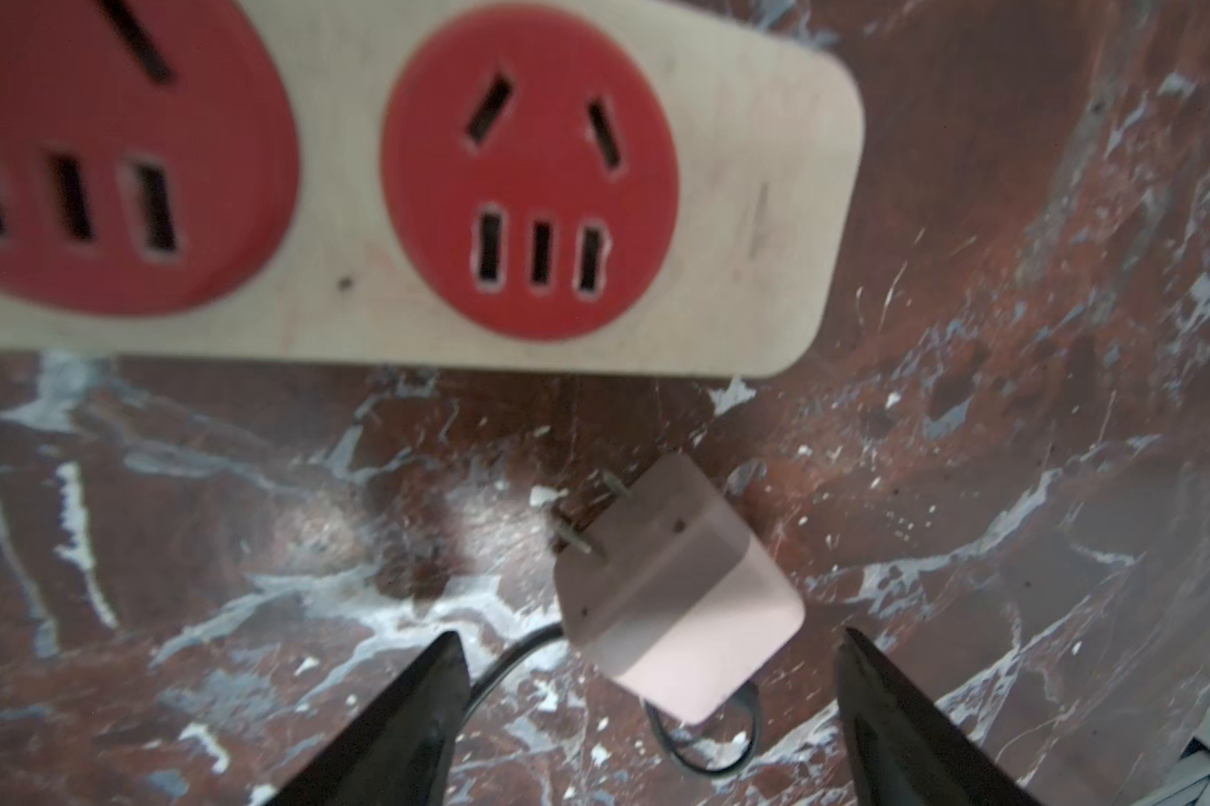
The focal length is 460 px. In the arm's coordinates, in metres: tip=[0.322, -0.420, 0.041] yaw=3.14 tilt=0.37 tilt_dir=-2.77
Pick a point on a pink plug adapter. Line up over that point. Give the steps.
Pink plug adapter: at (673, 596)
Where the gripper would land: (644, 652)
Error right in the image ≈ 0.006 m
Error up in the image ≈ 0.011 m
Image right, in the arm's axes = (cos(yaw), sin(yaw)) = (cos(3.14), sin(3.14)) = (-1.000, 0.002)
Image up, in the arm's axes = (-sin(yaw), cos(yaw)) = (-0.002, -1.000)
Move = error right · image right + error up · image up = 0.006 · (-1.000, 0.002) + 0.011 · (-0.002, -1.000) = (-0.006, -0.011) m
Goal = tip + move = (0.322, -0.420) + (-0.006, -0.011) = (0.316, -0.431) m
Length of the move = √((-0.006)² + (-0.011)²) = 0.013 m
Lined up before the move (within 0.02 m)? 0.013 < 0.02, so yes
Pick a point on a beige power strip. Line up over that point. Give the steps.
Beige power strip: at (758, 198)
Where the gripper would land: (644, 652)
Error right in the image ≈ 0.016 m
Error up in the image ≈ 0.082 m
Image right, in the arm's axes = (cos(yaw), sin(yaw)) = (cos(3.14), sin(3.14)) = (-1.000, 0.002)
Image up, in the arm's axes = (-sin(yaw), cos(yaw)) = (-0.002, -1.000)
Move = error right · image right + error up · image up = 0.016 · (-1.000, 0.002) + 0.082 · (-0.002, -1.000) = (-0.016, -0.082) m
Goal = tip + move = (0.322, -0.420) + (-0.016, -0.082) = (0.306, -0.502) m
Length of the move = √((-0.016)² + (-0.082)²) = 0.084 m
Lined up before the move (within 0.02 m)? 0.084 ≥ 0.02, so no
